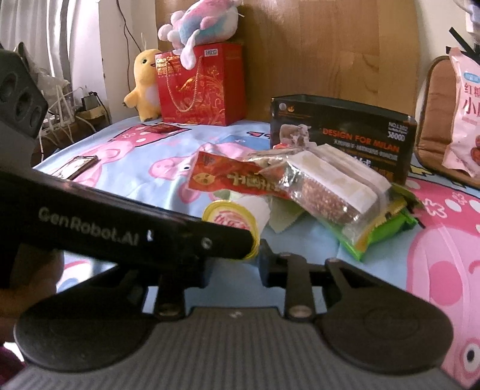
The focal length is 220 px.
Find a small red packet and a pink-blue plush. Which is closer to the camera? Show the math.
Small red packet: at (214, 172), depth ~ 20.1 cm
Pink-blue plush: at (210, 20), depth ~ 35.9 cm
Comparison: 20.1 < 35.9
Closer to the camera: small red packet
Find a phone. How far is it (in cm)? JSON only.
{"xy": [77, 165], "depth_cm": 33.4}
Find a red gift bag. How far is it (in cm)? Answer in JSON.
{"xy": [207, 94], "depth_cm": 47.5}
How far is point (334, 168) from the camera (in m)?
0.171
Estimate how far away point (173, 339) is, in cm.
4.4
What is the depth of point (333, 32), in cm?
34.8
